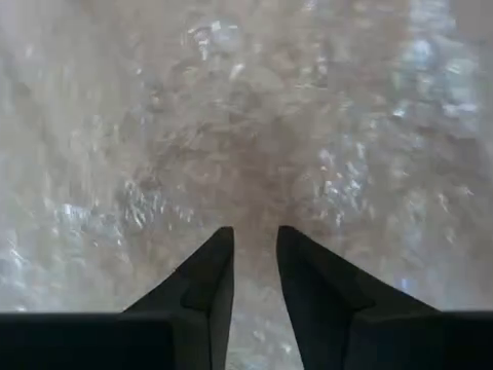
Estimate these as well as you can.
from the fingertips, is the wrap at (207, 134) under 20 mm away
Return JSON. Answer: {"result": false}
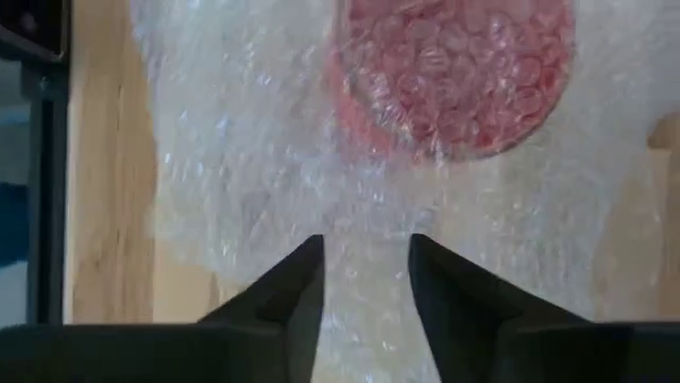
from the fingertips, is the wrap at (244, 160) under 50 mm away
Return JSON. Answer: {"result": false}
